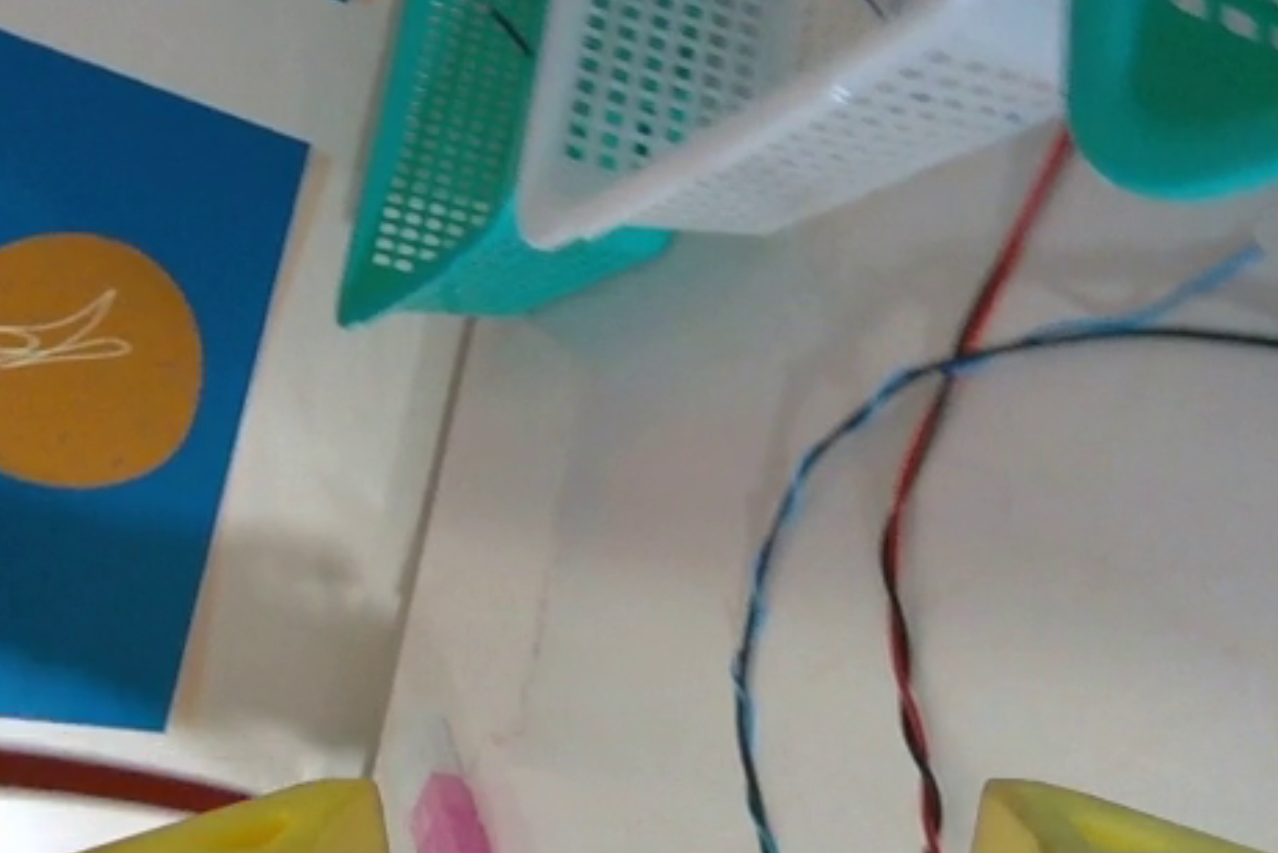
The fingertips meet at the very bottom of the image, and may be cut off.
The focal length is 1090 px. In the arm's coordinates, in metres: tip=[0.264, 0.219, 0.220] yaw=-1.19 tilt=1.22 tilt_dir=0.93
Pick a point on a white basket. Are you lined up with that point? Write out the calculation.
White basket: pixel (705, 53)
Going straight down, the gripper lands: right of the picture
Offset right in the picture ~ -0.202 m
Offset up in the picture ~ 0.361 m
Picture right, in the arm's axes = (cos(yaw), sin(yaw)) = (cos(-1.19), sin(-1.19)) = (0.372, -0.928)
Picture up, in the arm's axes = (-sin(yaw), cos(yaw)) = (0.928, 0.372)
Move = offset right * picture right + offset up * picture up = -0.202 * (0.372, -0.928) + 0.361 * (0.928, 0.372) = (0.260, 0.322) m
Target = tip + move = (0.264, 0.219) + (0.260, 0.322) = (0.524, 0.541) m
Length of the move = sqrt(0.260**2 + 0.322**2) = 0.414 m
Lined up (within 0.02 m)? 0.414 >= 0.02, so no
